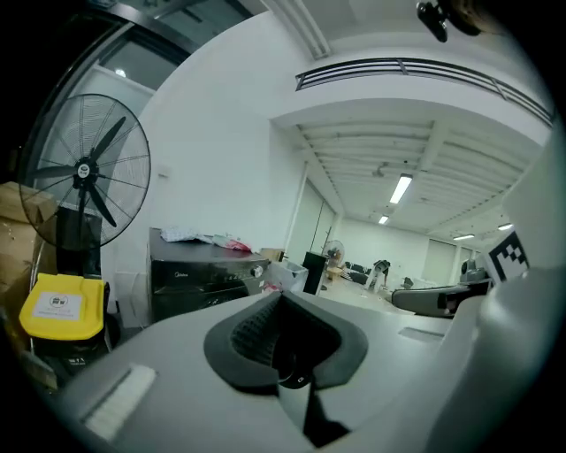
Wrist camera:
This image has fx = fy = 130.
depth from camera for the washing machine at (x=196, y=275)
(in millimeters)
434 mm.
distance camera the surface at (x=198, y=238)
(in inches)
26.1 in.
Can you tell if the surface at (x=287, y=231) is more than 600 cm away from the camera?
No.
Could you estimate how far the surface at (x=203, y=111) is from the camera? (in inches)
32.7 in.
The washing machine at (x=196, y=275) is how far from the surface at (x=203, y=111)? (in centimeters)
127.2 cm.
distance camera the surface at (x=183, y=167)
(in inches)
34.0 in.
